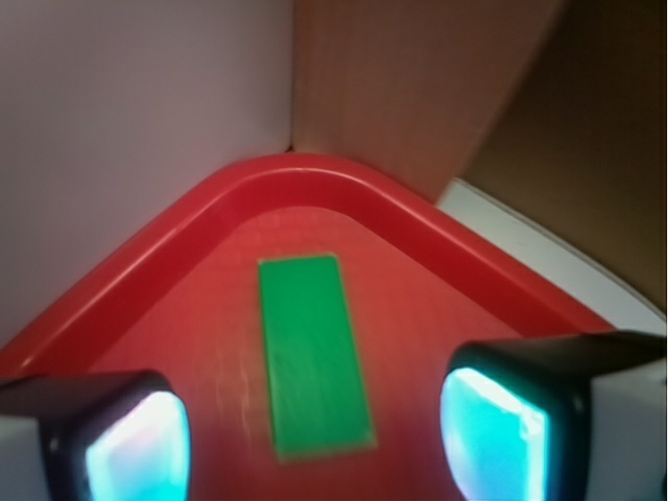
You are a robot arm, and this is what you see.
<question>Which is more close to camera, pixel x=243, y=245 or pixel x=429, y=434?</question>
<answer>Pixel x=429, y=434 is nearer the lens.</answer>
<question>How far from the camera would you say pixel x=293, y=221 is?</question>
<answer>18.1 centimetres.</answer>
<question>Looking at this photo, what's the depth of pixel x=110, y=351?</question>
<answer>Close to 14.1 centimetres.</answer>
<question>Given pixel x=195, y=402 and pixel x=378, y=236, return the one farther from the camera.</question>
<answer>That's pixel x=378, y=236.</answer>
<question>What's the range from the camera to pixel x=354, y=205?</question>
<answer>Pixel x=354, y=205 sits about 18.0 centimetres away.</answer>
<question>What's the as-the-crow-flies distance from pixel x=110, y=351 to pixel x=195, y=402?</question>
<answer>Roughly 4.4 centimetres in a straight line.</answer>
